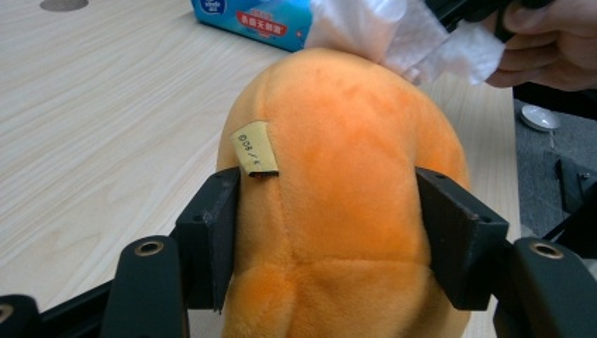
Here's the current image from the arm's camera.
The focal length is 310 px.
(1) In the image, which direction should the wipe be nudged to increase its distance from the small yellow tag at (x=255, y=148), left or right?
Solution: Right.
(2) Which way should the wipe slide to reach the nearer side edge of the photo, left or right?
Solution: Right.
